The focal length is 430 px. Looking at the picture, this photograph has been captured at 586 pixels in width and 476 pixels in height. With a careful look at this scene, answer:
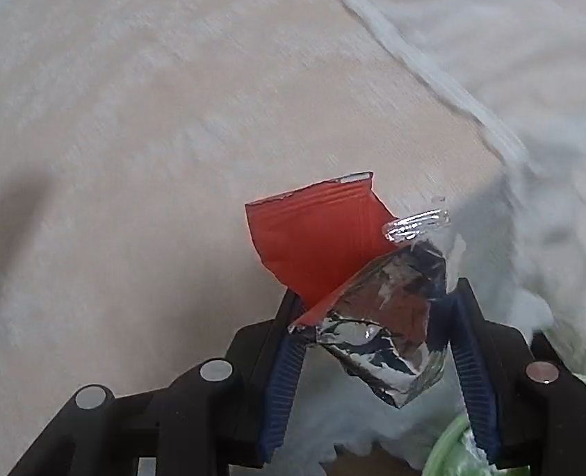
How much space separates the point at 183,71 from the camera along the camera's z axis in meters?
0.252

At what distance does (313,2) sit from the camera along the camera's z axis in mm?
239

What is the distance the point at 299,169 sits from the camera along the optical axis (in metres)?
0.198

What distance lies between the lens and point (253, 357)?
91 millimetres

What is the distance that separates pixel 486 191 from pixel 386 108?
6.3 centimetres

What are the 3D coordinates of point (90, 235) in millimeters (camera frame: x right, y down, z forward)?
(-118, 2, 228)

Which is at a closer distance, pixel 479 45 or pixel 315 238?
pixel 315 238

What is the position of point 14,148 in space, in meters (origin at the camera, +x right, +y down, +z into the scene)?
(-0.235, -0.063, 0.294)

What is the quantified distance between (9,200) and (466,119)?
12.24 inches

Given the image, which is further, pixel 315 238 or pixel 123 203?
pixel 123 203

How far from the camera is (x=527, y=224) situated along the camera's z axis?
19.2 centimetres

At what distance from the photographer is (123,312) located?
202 mm

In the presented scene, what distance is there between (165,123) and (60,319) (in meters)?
0.129

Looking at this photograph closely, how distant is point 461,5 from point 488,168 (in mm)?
95

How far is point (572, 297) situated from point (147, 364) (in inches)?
18.28

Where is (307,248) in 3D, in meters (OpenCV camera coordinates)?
(0.004, 0.003, 0.119)

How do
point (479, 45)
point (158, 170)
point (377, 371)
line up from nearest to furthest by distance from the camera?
point (377, 371), point (479, 45), point (158, 170)

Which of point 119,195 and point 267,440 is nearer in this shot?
point 267,440

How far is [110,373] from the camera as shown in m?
0.194

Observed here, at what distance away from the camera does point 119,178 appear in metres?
0.235

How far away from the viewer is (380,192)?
7.12 inches

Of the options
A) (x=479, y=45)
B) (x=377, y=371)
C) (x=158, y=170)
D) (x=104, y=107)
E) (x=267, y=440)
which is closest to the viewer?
(x=267, y=440)

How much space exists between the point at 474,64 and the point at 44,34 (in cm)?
41.3
